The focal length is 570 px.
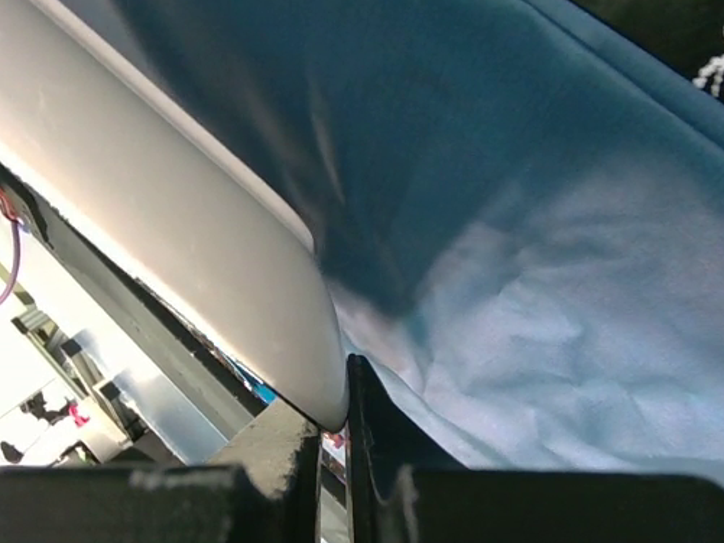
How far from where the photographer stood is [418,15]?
12.9 centimetres

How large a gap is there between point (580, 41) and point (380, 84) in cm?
5.4

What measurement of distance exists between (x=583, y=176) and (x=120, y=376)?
0.787m

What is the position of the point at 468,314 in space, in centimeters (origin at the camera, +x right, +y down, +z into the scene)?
(3.4, 1.4, 18.0)

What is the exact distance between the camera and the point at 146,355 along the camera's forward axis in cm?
57.5

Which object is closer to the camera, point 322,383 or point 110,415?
point 322,383

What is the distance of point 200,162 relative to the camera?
0.301 ft

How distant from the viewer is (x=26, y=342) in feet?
7.426

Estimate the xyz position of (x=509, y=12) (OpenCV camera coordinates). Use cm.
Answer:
(2.9, -5.1, 11.4)

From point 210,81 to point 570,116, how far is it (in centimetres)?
13.2

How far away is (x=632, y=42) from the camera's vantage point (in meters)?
0.105

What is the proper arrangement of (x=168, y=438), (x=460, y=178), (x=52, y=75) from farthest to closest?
(x=168, y=438) → (x=460, y=178) → (x=52, y=75)

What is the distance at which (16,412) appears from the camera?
2340mm

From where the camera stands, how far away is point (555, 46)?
112mm

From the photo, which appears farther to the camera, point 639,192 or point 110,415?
point 110,415

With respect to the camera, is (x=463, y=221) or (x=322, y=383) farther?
(x=463, y=221)

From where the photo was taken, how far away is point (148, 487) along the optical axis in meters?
0.032

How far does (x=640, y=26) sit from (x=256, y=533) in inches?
4.09

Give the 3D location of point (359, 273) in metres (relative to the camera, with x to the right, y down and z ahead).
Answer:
(-0.001, 0.001, 0.210)

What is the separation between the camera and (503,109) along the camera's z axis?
12.9 cm

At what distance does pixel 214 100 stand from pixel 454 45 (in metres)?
0.110

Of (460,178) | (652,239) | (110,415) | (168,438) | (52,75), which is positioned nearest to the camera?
(52,75)

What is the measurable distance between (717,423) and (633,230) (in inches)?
2.19
